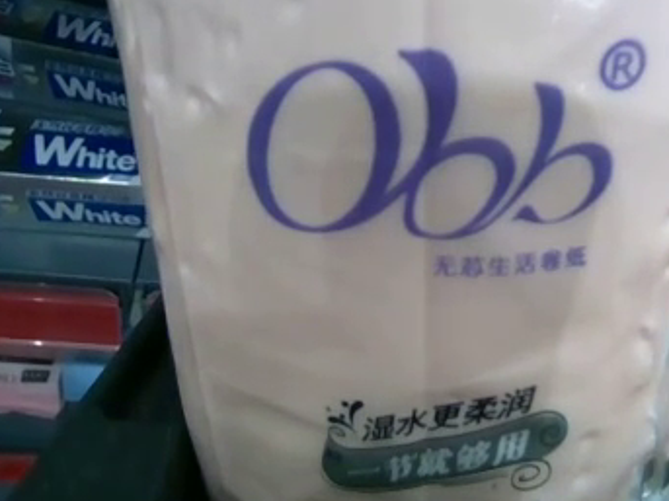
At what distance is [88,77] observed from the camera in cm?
41.7

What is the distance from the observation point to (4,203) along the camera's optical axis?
37.2 cm

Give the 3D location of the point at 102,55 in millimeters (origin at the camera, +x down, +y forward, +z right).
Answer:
(-119, 405, -141)

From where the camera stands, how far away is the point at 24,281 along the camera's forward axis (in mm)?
383

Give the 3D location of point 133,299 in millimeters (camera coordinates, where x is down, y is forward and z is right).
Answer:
(29, 387, -117)

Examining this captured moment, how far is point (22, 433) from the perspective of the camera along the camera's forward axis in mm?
721

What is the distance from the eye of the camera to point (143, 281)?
390 millimetres

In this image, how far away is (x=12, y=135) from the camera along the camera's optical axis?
36.1 cm

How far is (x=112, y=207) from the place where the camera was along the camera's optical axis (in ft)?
1.24

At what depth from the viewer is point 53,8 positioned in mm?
413

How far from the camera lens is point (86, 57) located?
40.5 cm
